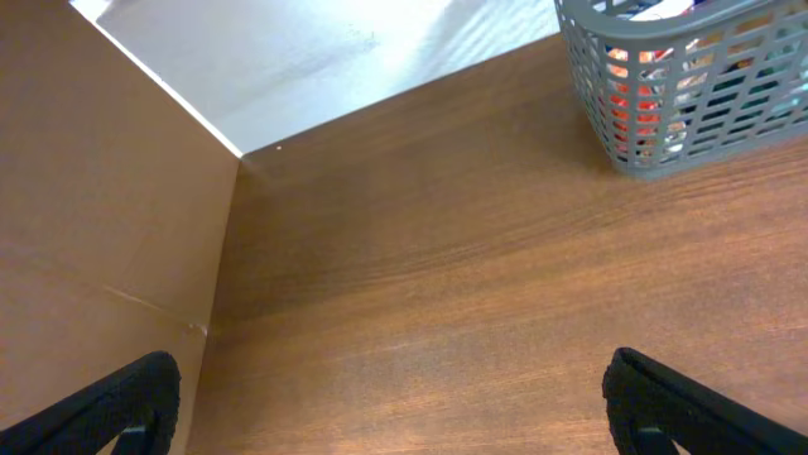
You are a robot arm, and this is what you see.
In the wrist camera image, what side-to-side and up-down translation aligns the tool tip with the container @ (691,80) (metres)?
0.280 metres right; 0.027 metres up
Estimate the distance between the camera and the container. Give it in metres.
approximately 0.396 metres
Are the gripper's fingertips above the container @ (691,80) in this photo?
no
